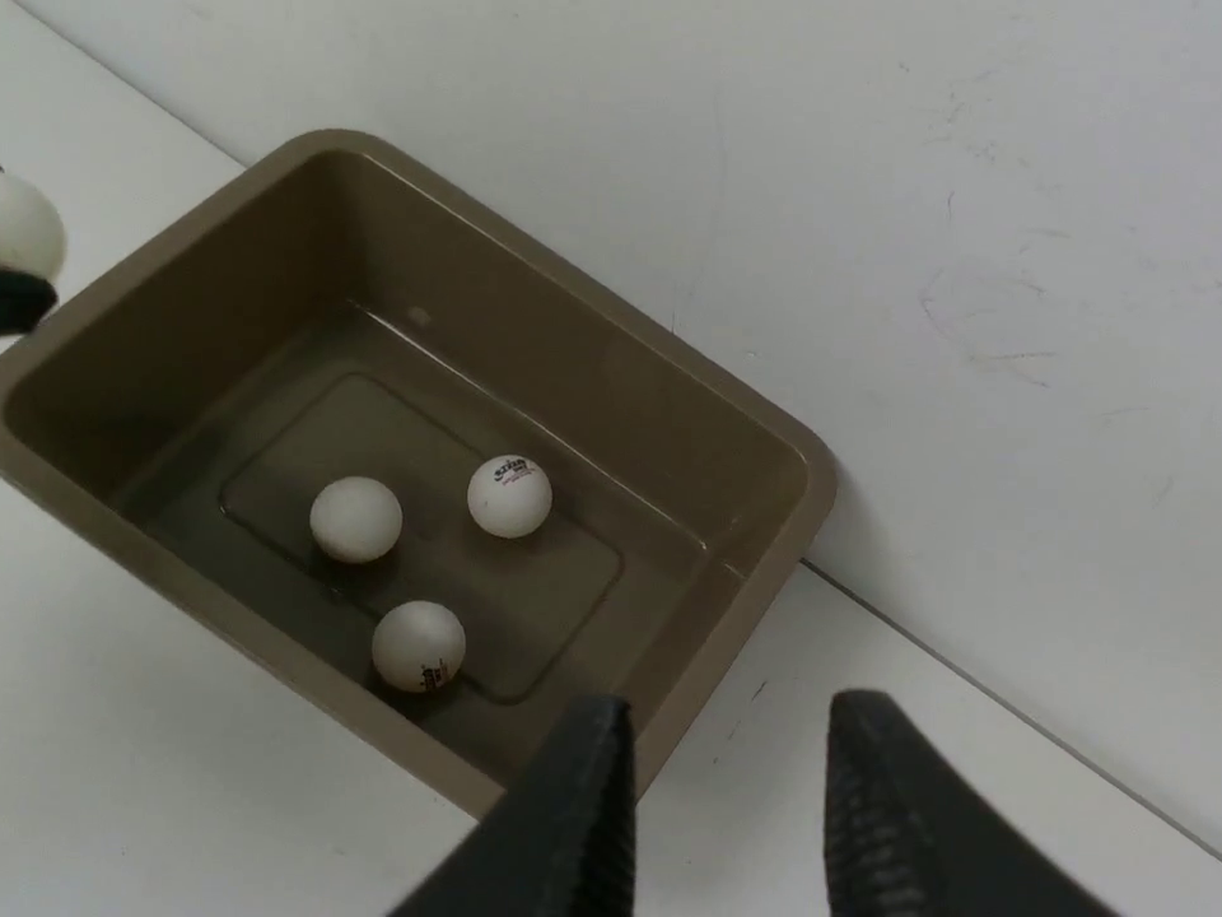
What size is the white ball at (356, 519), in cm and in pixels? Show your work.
Physical span: about 3.9 cm
Edges: (309, 519), (401, 519)
Apparent span = 401 - 309 = 92 px
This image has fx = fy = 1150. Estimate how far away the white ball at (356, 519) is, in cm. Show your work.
Depth = focal length * physical span / apparent span = 1150 * 3.9 / 92 = 48.8 cm
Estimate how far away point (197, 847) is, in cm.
47.1
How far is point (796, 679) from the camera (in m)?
0.570
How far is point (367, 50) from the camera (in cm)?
51.6
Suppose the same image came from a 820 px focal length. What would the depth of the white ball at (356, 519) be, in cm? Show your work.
Depth = focal length * physical span / apparent span = 820 * 3.9 / 92 = 34.8 cm
